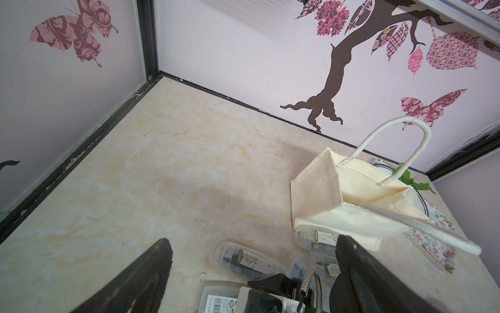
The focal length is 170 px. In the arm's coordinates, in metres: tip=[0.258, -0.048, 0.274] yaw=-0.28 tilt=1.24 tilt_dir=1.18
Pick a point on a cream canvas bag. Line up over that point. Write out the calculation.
Cream canvas bag: at (332, 206)
Where the gripper would land: (202, 298)
Error right in the picture: about 0.195 m
Error up in the picture: about 0.115 m
Picture right, in the arm's axes = (cos(yaw), sin(yaw)) = (cos(-0.28), sin(-0.28)) = (0.961, -0.276)
Picture up, in the arm's axes = (-sin(yaw), cos(yaw)) = (0.276, 0.961)
Move = error right * picture right + error up * picture up = 0.195 * (0.961, -0.276) + 0.115 * (0.276, 0.961) = (0.219, 0.057) m
Target = tip + move = (0.258, -0.048) + (0.219, 0.057) = (0.477, 0.009) m
Length of the move = sqrt(0.219^2 + 0.057^2) = 0.226 m
Lined up before the move (within 0.02 m)? 0.226 >= 0.02, so no
